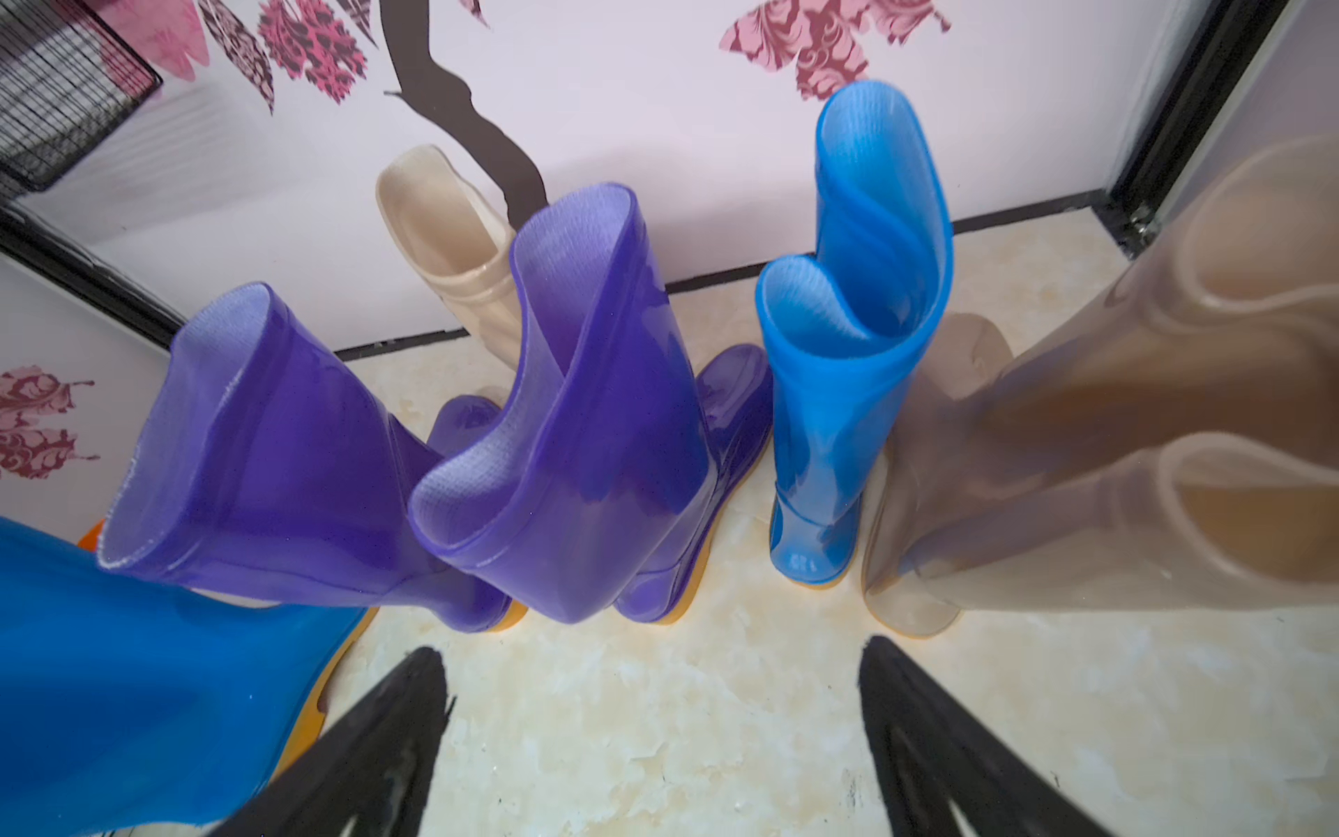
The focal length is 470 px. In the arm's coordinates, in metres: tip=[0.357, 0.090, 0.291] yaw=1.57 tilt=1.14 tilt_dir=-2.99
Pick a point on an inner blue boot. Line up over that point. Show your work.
Inner blue boot: pixel (839, 405)
Where the gripper would land: (784, 755)
Error right in the image ≈ 0.050 m
Error up in the image ≈ 0.067 m
Image right, in the arm's axes = (cos(yaw), sin(yaw)) = (cos(1.57), sin(1.57)) = (0.001, 1.000)
Image up, in the arm's axes = (-sin(yaw), cos(yaw)) = (-1.000, 0.001)
Move = error right × image right + error up × image up = 0.050 × (0.001, 1.000) + 0.067 × (-1.000, 0.001) = (-0.067, 0.050) m
Goal = tip + move = (0.357, 0.090) + (-0.067, 0.050) = (0.290, 0.140) m
Length of the move = √((-0.067)² + 0.050²) = 0.084 m
Lined up to begin with (within 0.02 m)? 0.084 ≥ 0.02, so no
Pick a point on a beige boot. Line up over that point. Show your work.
Beige boot: pixel (415, 210)
Where the gripper would land: (784, 755)
Error right in the image ≈ -0.167 m
Error up in the image ≈ 0.254 m
Image right, in the arm's axes = (cos(yaw), sin(yaw)) = (cos(1.57), sin(1.57)) = (0.001, 1.000)
Image up, in the arm's axes = (-sin(yaw), cos(yaw)) = (-1.000, 0.001)
Move = error right × image right + error up × image up = -0.167 × (0.001, 1.000) + 0.254 × (-1.000, 0.001) = (-0.254, -0.167) m
Goal = tip + move = (0.357, 0.090) + (-0.254, -0.167) = (0.103, -0.077) m
Length of the move = √((-0.254)² + (-0.167)²) = 0.304 m
Lined up to begin with (within 0.02 m)? 0.304 ≥ 0.02, so no
